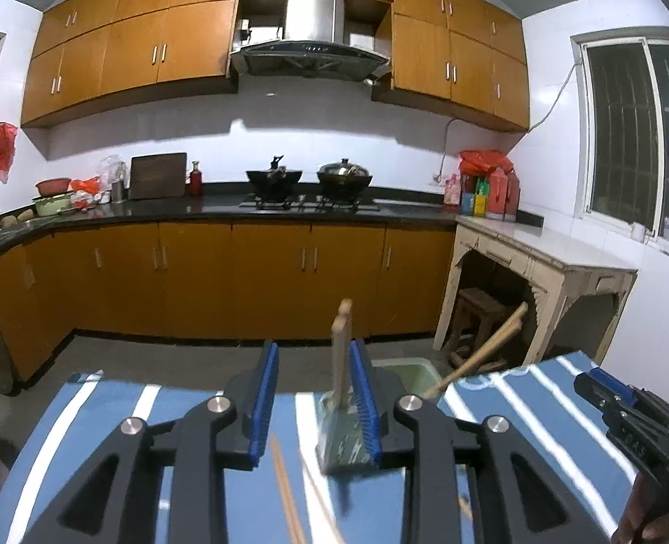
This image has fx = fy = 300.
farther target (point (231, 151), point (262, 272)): point (231, 151)
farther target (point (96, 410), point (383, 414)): point (96, 410)
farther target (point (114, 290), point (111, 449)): point (114, 290)
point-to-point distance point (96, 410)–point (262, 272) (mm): 1119
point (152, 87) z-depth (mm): 1174
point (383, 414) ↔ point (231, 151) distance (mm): 1906
